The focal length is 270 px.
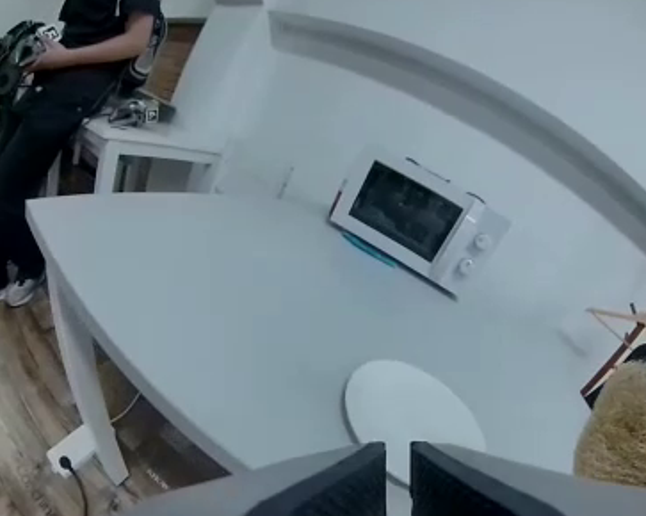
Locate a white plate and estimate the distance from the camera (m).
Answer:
(408, 395), 0.227 m

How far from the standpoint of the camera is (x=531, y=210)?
2.965ft

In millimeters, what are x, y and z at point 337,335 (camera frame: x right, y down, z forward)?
(14, 89, 304)

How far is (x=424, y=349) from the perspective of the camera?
0.35 metres

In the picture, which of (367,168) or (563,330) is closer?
(367,168)

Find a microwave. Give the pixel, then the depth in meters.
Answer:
[413, 221], 0.671 meters

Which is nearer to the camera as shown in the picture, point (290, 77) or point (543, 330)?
point (543, 330)

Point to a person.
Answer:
(66, 93)

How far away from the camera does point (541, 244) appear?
2.927 ft

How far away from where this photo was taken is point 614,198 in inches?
28.51

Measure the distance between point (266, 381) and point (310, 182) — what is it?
1.20 meters

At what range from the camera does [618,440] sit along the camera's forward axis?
65 millimetres

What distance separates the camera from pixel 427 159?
107.7 cm

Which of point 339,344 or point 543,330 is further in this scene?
point 543,330

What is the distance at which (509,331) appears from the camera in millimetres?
615

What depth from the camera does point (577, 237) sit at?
819 millimetres

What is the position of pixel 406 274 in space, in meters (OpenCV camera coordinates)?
(0.213, 0.040, 0.670)

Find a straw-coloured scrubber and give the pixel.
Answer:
(643, 420)

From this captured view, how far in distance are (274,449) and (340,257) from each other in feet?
1.48

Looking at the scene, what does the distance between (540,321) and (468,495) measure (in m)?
1.27

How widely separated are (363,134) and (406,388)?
1177 mm
